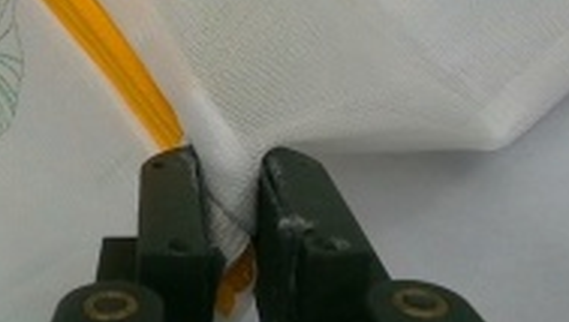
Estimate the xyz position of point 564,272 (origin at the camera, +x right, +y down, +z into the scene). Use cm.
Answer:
(5.4, 2.2, 13.7)

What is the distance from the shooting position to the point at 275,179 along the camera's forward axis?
9.6cm

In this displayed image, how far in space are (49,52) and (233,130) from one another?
7.2 cm

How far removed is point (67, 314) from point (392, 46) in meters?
0.094

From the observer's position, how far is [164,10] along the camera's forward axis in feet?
0.452

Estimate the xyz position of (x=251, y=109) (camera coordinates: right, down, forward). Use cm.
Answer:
(-0.7, -0.9, 12.1)

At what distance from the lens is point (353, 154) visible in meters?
0.139

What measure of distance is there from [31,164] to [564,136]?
0.122 meters

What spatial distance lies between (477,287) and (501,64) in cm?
4.5

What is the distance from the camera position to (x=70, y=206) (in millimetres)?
154

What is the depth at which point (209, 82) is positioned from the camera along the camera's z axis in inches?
4.90

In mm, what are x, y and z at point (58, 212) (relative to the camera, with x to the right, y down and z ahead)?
(-56, 13, 155)

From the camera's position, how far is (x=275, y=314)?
3.39 inches

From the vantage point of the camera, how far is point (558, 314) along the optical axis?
135mm

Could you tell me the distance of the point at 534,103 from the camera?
0.136 m

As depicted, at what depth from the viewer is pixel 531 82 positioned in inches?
5.35
